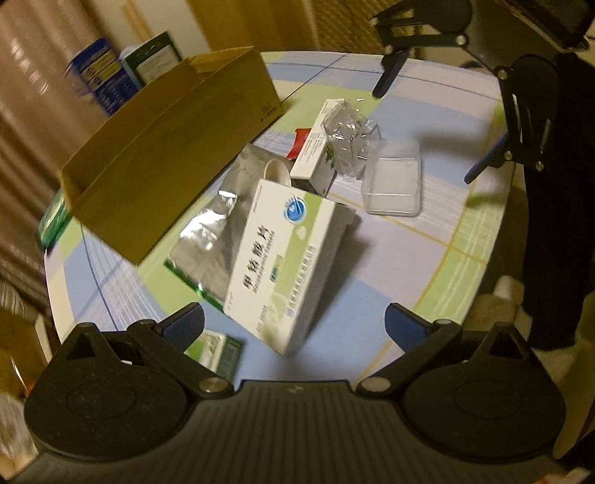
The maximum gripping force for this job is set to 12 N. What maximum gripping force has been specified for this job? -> The specified maximum gripping force is 12 N.
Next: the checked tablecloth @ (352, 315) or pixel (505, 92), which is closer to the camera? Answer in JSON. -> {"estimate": "pixel (505, 92)"}
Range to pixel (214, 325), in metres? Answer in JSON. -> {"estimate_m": 0.249}
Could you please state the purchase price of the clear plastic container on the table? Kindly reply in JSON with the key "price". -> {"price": "cannot be determined from the photo"}
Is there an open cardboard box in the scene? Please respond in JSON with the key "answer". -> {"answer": "yes"}
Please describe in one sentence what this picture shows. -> The picture shows black gripper jaws above a table with a checked covering, on which there are several small boxes, a silvery packet, a clear plastic container and an open cardboard box.
